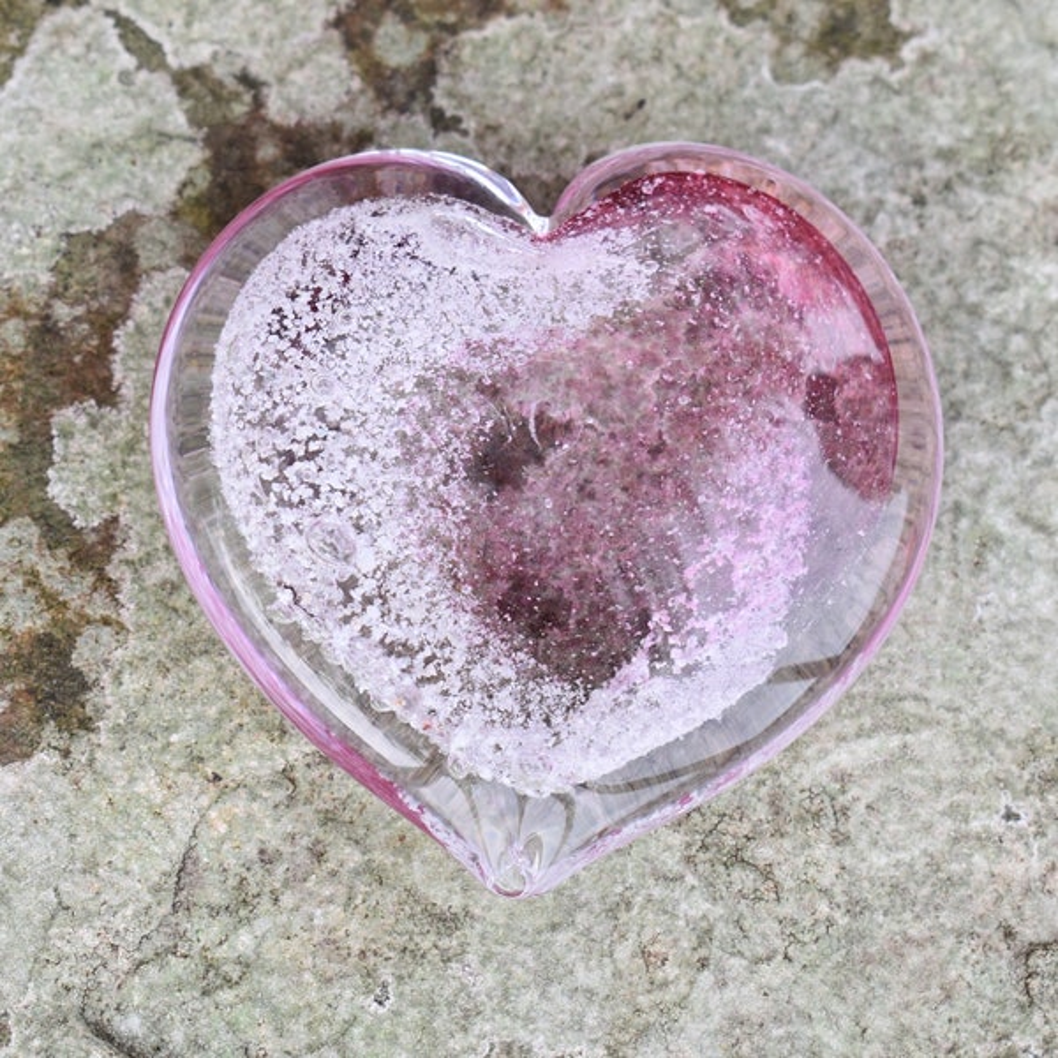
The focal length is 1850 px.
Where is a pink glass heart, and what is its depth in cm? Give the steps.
Position in the image: (549, 482)
Edges: (157, 461), (935, 503)
Size in pixels = √((935 - 157)² + (503 - 461)²) = 779 px
Real size ≈ 8.0 cm
Depth = focal length · real size / size in pixels = 1850 · 8.0 / 779 = 19.0 cm
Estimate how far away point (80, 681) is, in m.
0.215
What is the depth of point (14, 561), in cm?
21.4
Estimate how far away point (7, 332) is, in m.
0.215
